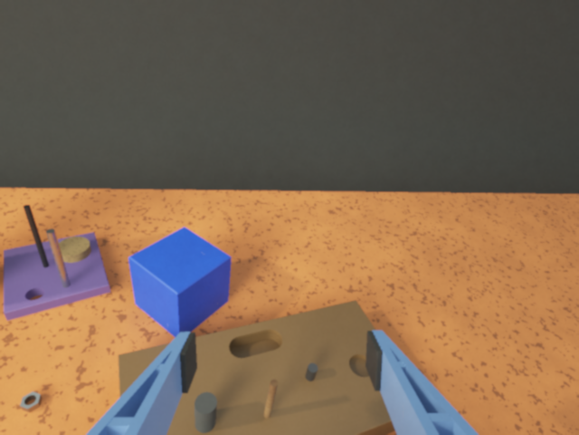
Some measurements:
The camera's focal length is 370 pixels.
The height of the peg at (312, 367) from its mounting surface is 11 millimetres.
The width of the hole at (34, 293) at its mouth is 13 millimetres.
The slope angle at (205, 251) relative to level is 0°.
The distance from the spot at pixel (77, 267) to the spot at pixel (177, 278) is 114 millimetres.
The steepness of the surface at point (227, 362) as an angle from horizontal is 0°.
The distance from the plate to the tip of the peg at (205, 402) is 22 millimetres.
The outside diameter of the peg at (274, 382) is 4 millimetres.
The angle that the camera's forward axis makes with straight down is 55°.
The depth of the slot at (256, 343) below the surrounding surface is 12 millimetres.
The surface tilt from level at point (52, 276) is 0°.
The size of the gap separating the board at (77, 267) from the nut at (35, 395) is 70 millimetres.
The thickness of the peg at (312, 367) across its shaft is 7 millimetres.
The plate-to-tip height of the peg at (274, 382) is 36 millimetres.
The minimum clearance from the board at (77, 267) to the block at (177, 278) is 26 millimetres.
